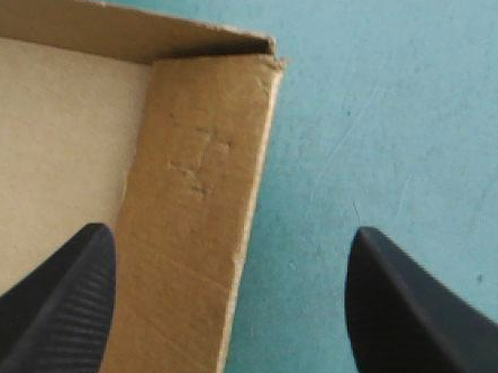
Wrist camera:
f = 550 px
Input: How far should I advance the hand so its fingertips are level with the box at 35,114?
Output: ~18.9 centimeters
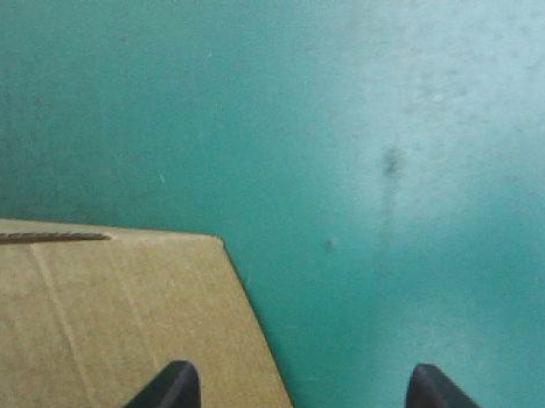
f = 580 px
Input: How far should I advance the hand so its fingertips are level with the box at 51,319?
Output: ~2.0 centimeters
